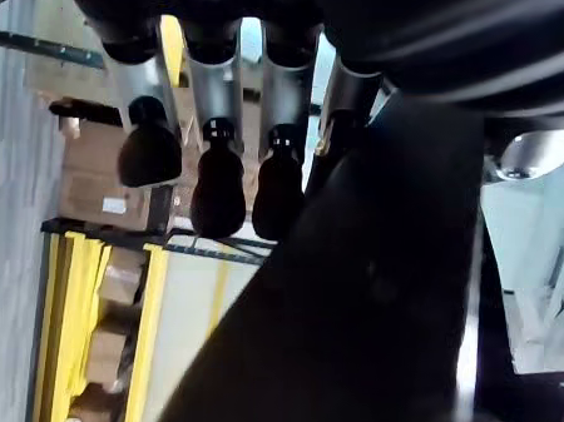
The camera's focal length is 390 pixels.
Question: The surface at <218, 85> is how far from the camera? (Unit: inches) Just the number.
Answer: 4.8

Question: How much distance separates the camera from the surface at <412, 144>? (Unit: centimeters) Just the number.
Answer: 10.7

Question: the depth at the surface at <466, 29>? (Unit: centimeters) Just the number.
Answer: 6.0

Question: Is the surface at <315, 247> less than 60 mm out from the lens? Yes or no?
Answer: No.

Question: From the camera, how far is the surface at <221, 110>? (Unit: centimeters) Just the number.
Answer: 12.2

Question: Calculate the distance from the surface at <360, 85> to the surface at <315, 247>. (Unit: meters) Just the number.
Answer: 0.046

